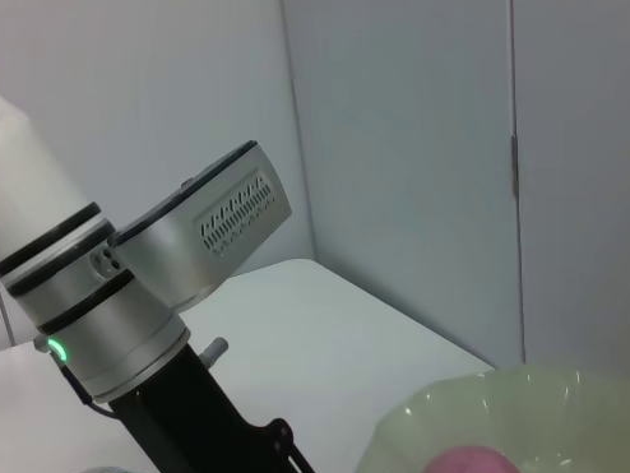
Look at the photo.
How much greater is the camera distance to the point at column 297, row 114 than to the point at column 236, row 200, in cm?
Estimated 52.6 cm.
How far does the camera sit from the point at column 432, row 328, in cm?
Roughly 73.5 cm from the viewpoint.
Find out if the point at column 189, row 83 is farther than 40 cm from the camera
Yes
